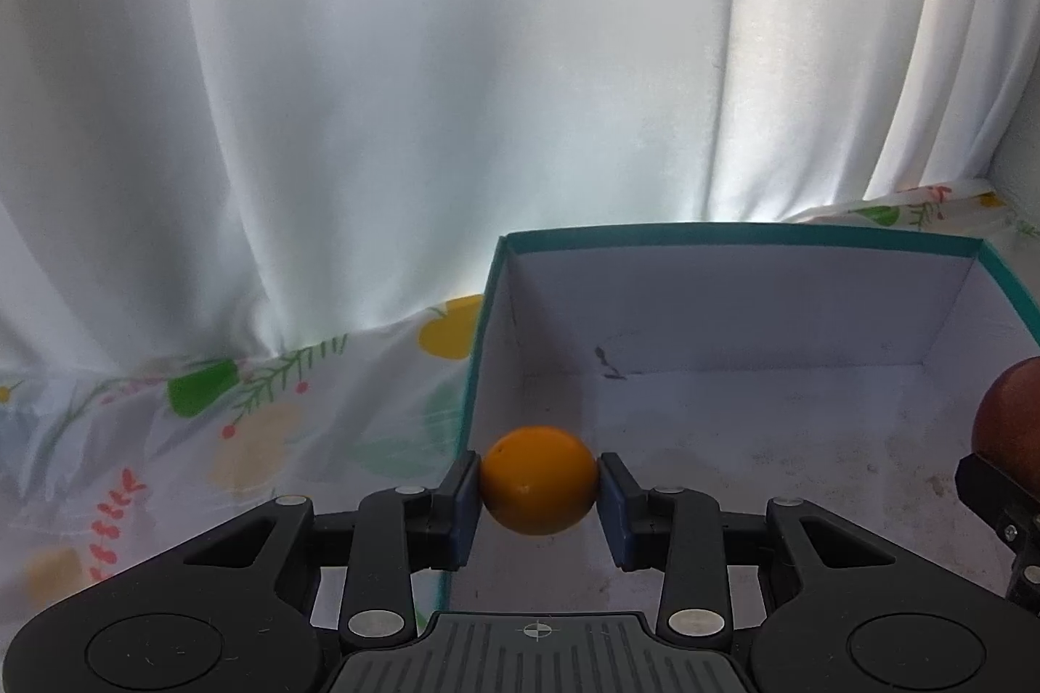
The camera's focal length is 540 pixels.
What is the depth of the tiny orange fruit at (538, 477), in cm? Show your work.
Actual span ≈ 2.8 cm
Edge pixels: (538, 426), (538, 535)
Span in pixels = 535 - 426 = 109 px
Depth = focal length · actual span / span in pixels = 540 · 2.8 / 109 = 13.9 cm
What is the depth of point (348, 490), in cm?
28.5
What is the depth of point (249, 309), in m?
0.333
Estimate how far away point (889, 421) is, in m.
0.278
